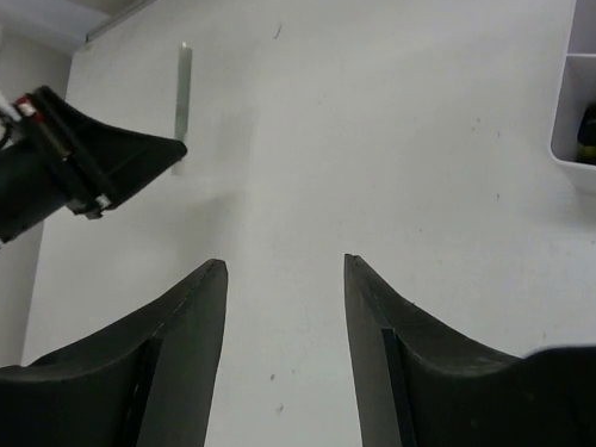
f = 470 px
Prompt: Find the real distance, not the image one, between the spot at (258,199) and the spot at (247,352). (in mm) Return JSON.
Response: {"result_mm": 145}

Prompt: how far the spot at (160,271) from the spot at (454,134)
(in mm) Return JSON.
Response: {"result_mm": 362}

Prompt: How far is it from the spot at (208,384) over to the spot at (479,113) (mm)? Return JSON.
Response: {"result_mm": 289}

Prompt: Distance from camera: which is greater, the spot at (479,113) or the spot at (258,199)? Return JSON.
Response: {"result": "spot at (258,199)"}

Prompt: What's the depth of the spot at (454,134) in this frame (mm)? Return JSON.
Response: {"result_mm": 346}

